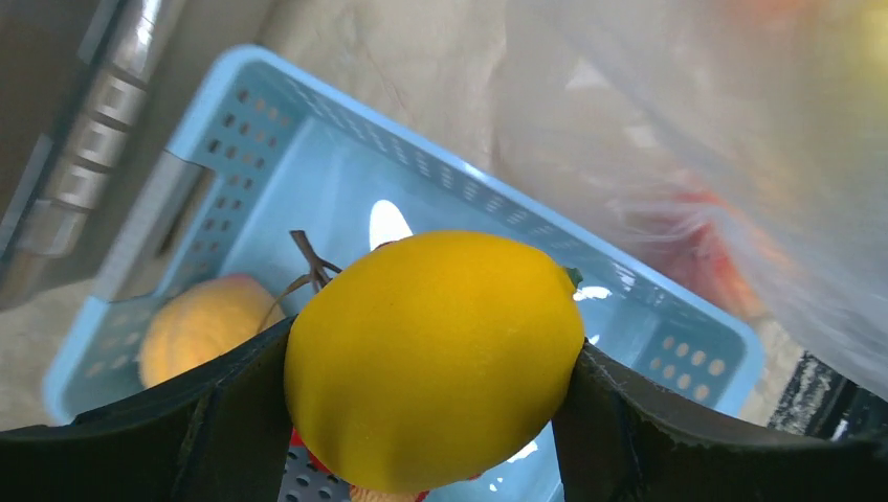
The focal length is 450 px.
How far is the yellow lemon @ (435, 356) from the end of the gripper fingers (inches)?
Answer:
2.0
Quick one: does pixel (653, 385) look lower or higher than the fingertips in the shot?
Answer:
lower
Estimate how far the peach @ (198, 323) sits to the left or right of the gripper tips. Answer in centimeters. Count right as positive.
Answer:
-12.2
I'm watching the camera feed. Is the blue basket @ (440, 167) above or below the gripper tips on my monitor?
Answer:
above
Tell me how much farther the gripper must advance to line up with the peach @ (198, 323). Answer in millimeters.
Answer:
47
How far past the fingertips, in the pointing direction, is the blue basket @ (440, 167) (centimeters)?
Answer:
10.5
